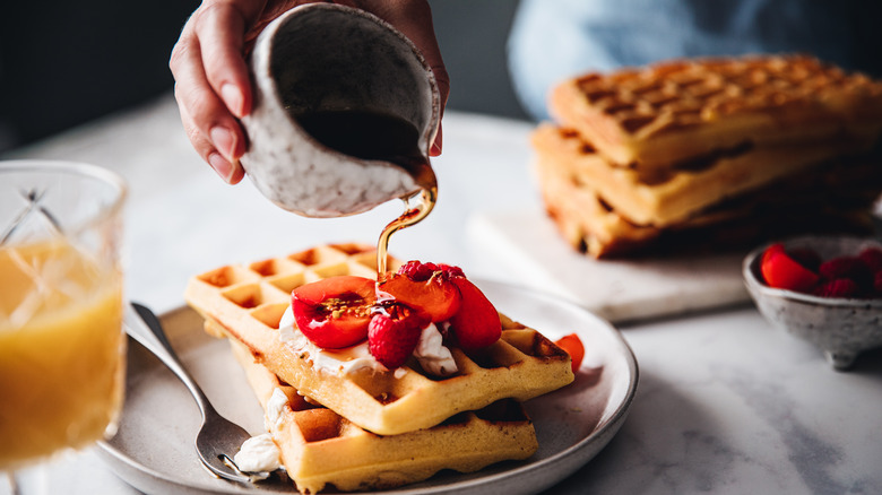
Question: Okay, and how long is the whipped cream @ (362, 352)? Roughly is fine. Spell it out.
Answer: sixty-five millimetres

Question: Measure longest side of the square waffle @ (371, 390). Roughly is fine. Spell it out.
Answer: one hundred fifty-four millimetres

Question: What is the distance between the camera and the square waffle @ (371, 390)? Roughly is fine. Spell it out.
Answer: four hundred fifty millimetres

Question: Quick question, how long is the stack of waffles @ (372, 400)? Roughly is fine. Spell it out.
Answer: one hundred forty-three millimetres

